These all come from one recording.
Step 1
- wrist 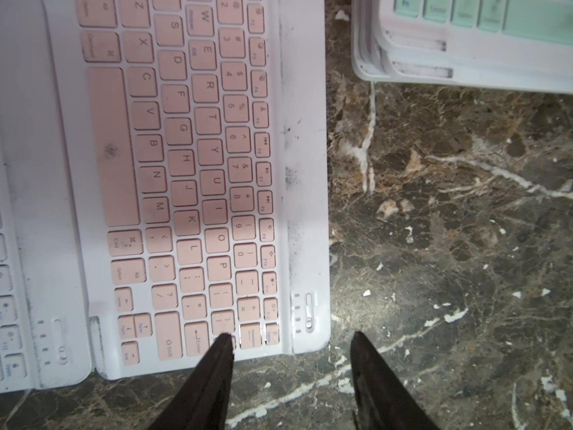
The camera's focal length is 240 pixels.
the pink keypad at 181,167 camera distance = 15.0 cm
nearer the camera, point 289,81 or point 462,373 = point 289,81
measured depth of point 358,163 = 16.6 cm
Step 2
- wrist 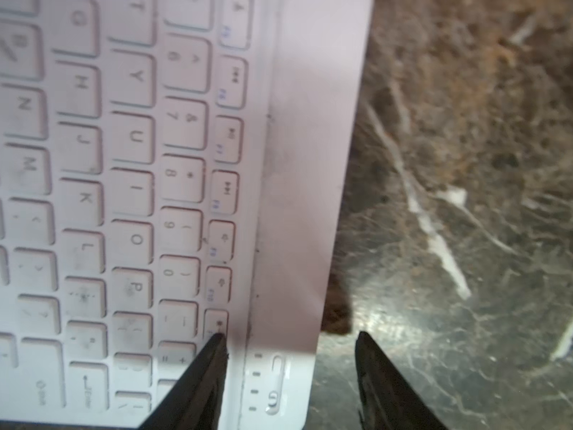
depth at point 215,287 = 8.9 cm
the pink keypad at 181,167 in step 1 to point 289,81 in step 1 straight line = 8.4 cm
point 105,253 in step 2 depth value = 8.4 cm
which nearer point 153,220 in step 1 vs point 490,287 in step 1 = point 153,220 in step 1
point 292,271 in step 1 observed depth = 16.5 cm
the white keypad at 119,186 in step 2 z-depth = 7.9 cm
